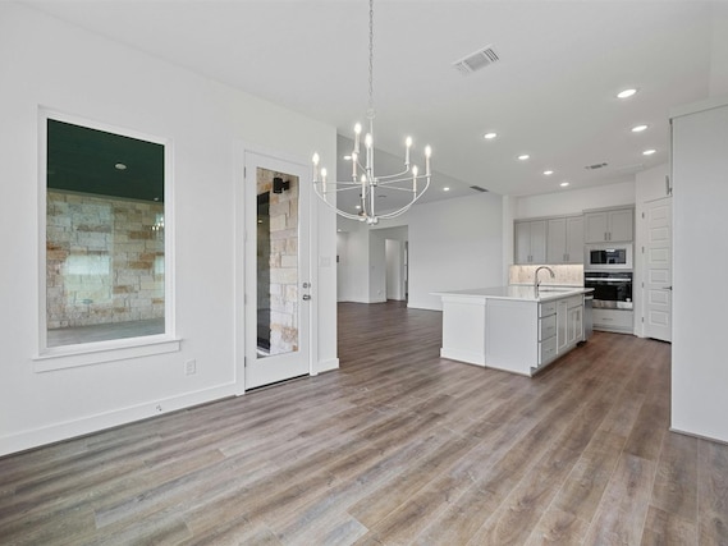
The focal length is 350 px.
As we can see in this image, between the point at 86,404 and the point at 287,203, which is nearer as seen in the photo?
the point at 86,404

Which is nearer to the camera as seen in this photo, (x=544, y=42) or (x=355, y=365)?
(x=544, y=42)

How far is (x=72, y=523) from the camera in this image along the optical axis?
1627 millimetres

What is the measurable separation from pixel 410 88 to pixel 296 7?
141 centimetres

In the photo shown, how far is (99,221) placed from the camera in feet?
9.00

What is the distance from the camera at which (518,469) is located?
7.23 feet

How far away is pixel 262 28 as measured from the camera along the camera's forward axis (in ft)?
8.25

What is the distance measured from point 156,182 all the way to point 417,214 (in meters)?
8.41

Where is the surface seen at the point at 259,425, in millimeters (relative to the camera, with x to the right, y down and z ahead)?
(-838, 1210, 2708)

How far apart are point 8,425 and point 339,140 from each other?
4485 mm

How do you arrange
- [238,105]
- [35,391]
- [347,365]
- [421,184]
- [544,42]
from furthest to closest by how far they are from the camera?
[421,184] → [347,365] → [238,105] → [544,42] → [35,391]

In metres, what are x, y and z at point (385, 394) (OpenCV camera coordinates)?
(0.21, 1.20, 3.44)

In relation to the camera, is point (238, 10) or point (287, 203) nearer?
point (238, 10)

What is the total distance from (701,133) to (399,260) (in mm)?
11061

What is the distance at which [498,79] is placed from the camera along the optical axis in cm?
328

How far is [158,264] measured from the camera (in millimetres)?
2924

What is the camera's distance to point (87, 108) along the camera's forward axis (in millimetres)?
2489

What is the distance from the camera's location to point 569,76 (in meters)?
3.25

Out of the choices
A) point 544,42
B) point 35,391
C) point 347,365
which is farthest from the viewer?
point 347,365

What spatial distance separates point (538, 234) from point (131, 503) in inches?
332

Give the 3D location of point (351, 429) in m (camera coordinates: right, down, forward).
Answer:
(-0.10, 1.21, 2.69)

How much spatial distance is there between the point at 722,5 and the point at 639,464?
3.03 meters

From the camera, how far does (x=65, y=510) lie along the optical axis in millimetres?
1708
